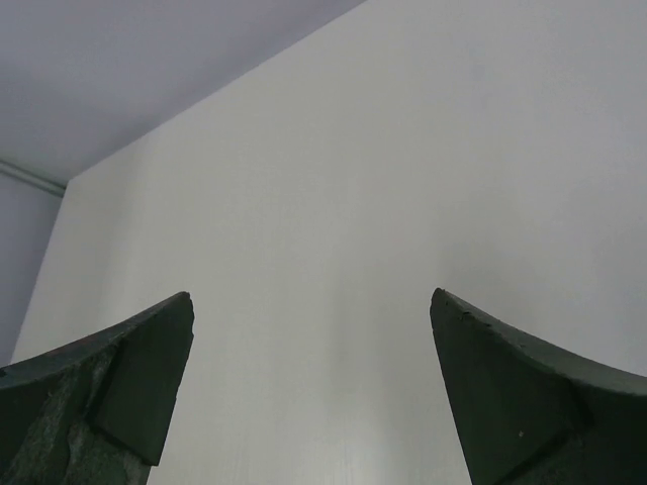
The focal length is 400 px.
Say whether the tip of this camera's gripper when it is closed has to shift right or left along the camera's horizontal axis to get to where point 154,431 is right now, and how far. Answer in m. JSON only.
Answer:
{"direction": "left", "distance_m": 0.044}

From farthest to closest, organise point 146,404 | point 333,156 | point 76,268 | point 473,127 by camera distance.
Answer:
point 76,268
point 333,156
point 473,127
point 146,404

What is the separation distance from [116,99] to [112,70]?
65 millimetres

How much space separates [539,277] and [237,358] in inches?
10.96

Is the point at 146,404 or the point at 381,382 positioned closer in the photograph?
the point at 146,404

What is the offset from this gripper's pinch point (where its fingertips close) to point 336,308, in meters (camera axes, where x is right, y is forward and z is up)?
(0.015, 0.196, -0.035)

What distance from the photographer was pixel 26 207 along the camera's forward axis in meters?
0.832

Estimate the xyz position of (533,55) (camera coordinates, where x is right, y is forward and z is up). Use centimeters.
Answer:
(17.3, 32.3, 15.7)

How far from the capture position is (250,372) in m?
0.375

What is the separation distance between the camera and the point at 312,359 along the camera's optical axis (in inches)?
13.41

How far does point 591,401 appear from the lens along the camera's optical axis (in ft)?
0.208

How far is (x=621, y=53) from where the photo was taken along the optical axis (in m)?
0.283

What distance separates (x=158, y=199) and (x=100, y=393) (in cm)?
56.0

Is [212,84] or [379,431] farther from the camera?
[212,84]

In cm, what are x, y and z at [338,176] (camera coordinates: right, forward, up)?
(1.5, 40.0, 7.0)

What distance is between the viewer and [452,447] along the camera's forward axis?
256 millimetres

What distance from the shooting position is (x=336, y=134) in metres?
0.424

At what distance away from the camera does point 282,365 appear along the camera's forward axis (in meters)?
0.357

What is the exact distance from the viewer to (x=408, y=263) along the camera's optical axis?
0.321 metres

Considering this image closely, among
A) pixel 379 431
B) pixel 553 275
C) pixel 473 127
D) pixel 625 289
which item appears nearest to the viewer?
pixel 625 289

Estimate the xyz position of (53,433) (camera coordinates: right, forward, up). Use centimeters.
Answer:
(-4.8, 6.9, -3.3)

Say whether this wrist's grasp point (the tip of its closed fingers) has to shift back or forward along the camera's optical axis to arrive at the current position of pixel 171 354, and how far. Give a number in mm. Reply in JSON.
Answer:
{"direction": "back", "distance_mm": 24}

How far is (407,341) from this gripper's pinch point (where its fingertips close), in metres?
0.172

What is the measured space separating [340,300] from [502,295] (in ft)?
0.435

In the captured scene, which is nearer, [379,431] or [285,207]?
[379,431]

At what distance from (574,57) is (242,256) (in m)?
0.353

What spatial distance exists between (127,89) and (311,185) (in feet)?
1.354
